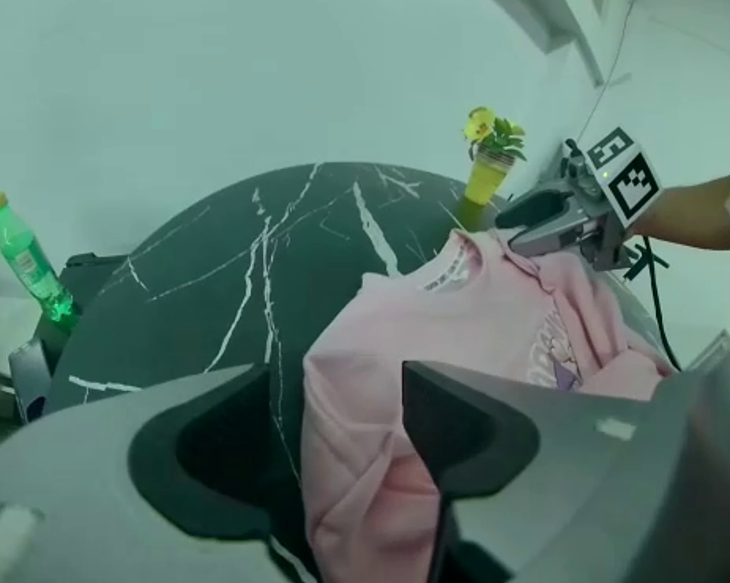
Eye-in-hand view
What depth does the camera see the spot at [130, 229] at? 44.9 cm.
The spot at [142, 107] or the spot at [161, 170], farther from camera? The spot at [161, 170].
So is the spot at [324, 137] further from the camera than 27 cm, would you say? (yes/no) Yes.
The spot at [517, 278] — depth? 23.9 cm.
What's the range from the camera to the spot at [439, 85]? 59.1 cm.
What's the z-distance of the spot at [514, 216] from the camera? 29.8 cm.
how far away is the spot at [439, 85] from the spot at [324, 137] 43.7 cm.
